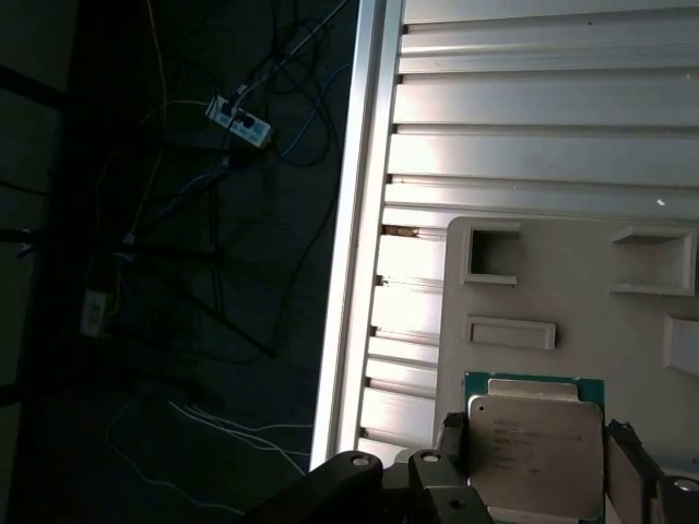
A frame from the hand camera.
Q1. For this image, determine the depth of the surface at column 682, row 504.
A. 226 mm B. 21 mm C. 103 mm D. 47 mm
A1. C. 103 mm

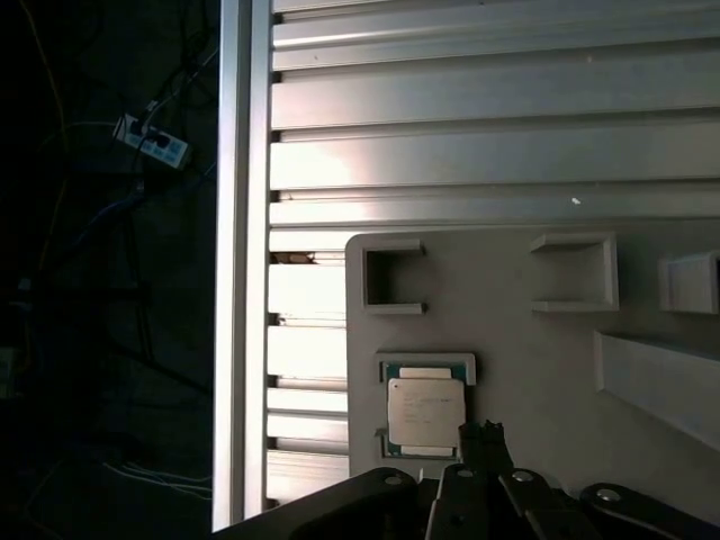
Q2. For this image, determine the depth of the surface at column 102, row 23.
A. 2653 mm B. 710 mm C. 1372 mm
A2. C. 1372 mm

